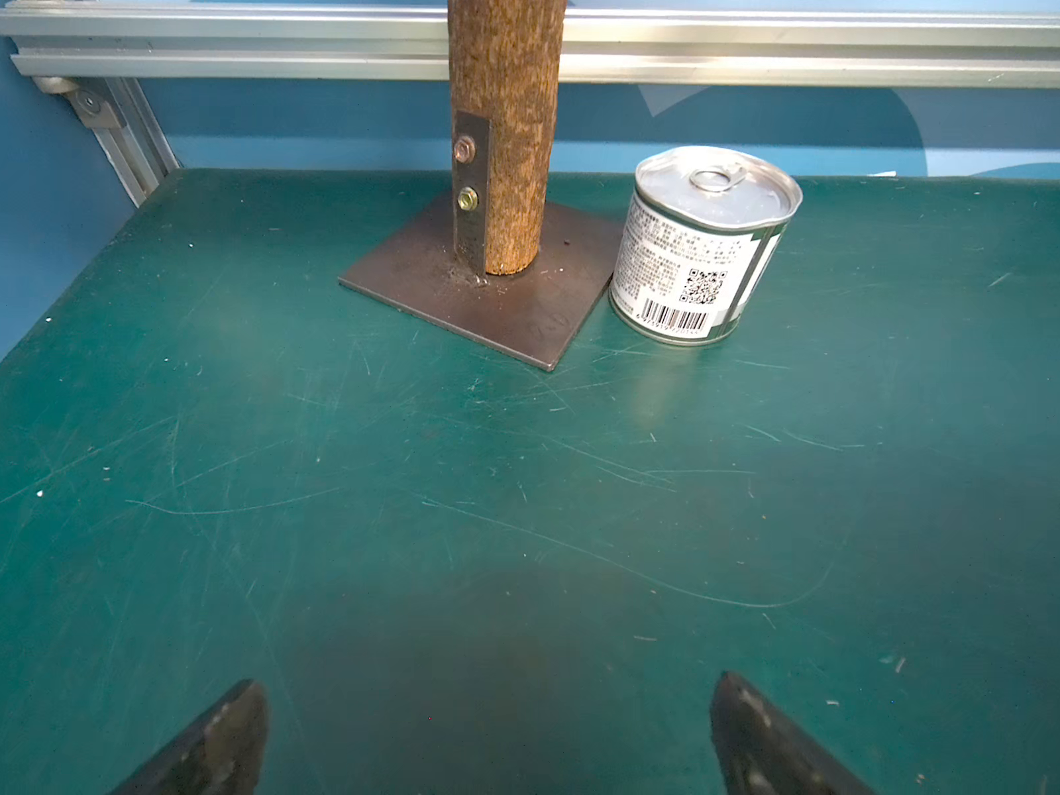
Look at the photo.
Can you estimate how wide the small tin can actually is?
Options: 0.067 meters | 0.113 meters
0.067 meters
